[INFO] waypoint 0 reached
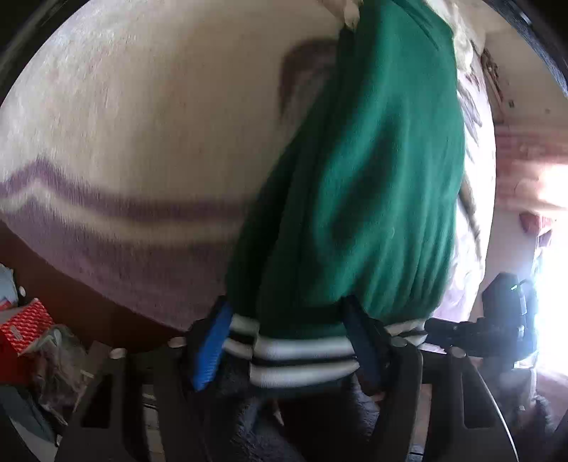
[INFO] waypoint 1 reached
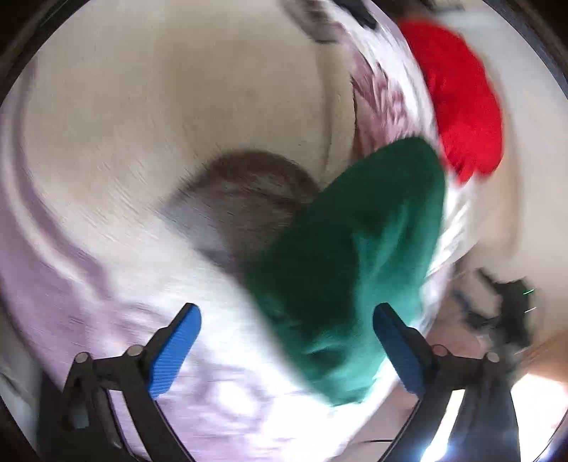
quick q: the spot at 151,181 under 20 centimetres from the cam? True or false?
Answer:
true
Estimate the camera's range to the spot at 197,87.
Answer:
around 14.6 centimetres
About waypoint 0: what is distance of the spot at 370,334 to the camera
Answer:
around 8.7 centimetres
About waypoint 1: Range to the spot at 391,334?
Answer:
around 8.3 centimetres
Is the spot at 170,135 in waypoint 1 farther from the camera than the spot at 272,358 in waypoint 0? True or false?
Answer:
true
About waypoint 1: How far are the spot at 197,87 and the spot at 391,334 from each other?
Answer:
around 22.2 centimetres
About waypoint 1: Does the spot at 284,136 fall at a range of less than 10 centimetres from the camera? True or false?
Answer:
false
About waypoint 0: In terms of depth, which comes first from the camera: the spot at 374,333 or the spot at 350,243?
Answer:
the spot at 374,333
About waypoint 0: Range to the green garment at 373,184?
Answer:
around 11.9 centimetres
